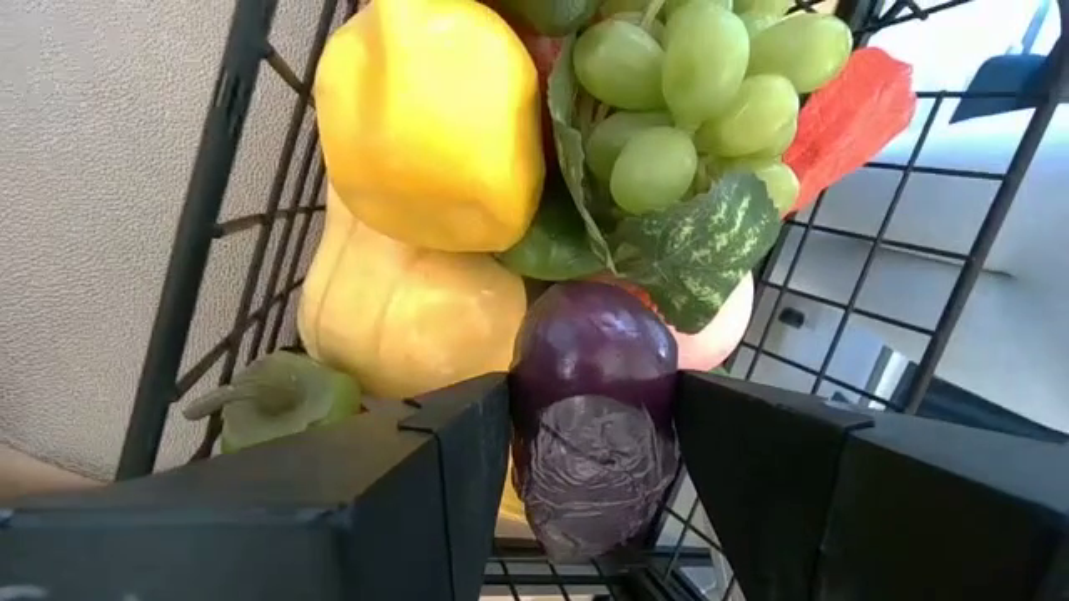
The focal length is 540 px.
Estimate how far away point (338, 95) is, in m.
0.101
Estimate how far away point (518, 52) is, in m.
0.106
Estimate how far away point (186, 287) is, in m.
0.090
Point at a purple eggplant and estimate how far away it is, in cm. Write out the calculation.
Pixel: (595, 438)
Opposite edges: (590, 283), (598, 562)
Size in pixels = √((598 - 590)² + (562 - 283)²) = 279 px
Real size ≈ 5.3 cm
Depth = focal length · real size / size in pixels = 540 · 5.3 / 279 = 10.3 cm
